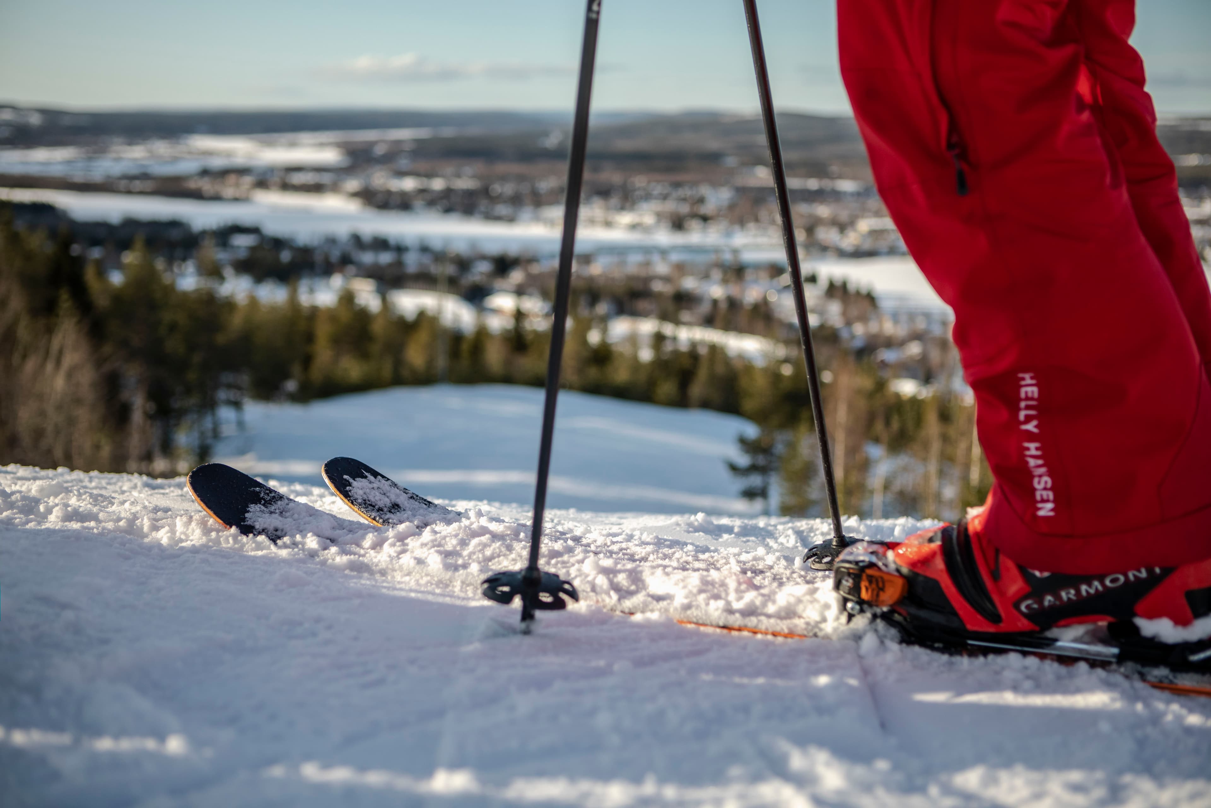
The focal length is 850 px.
the ski tip at column 378, row 494 range from camera ... 1082 mm
